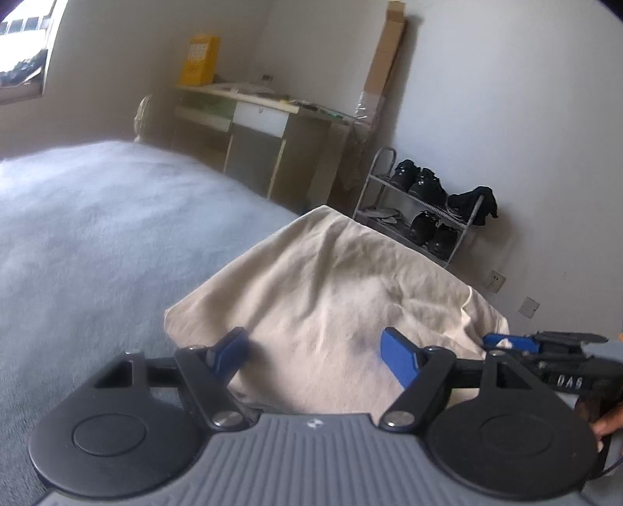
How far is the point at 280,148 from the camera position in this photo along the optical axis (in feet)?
3.830

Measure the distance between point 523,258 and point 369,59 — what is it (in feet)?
4.091

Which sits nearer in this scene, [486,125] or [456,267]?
[486,125]

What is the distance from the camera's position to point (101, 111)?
100.6cm

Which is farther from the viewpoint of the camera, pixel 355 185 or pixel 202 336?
pixel 355 185

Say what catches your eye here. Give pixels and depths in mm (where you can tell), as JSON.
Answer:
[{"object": "grey-blue bed", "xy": [97, 233], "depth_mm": 272}, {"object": "beige garment", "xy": [343, 288]}, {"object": "metal shoe rack", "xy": [420, 203]}, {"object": "desk", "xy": [264, 116], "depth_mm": 1115}]

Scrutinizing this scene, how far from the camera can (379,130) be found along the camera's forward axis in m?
1.301

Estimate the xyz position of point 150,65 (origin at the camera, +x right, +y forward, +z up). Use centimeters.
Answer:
(-85.8, 107.7, 102.5)

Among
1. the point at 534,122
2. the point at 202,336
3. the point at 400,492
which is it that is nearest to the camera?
the point at 400,492

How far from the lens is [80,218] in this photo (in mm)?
281

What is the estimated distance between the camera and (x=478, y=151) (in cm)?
106.8

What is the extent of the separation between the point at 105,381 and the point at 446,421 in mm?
93

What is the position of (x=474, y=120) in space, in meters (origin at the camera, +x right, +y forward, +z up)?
(0.715, 1.039, 0.630)

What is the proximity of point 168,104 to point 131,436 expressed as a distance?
5.729 ft

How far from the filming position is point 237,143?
1279 mm

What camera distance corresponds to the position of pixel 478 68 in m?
0.945

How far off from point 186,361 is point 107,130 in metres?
1.598

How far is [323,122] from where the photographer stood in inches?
50.06
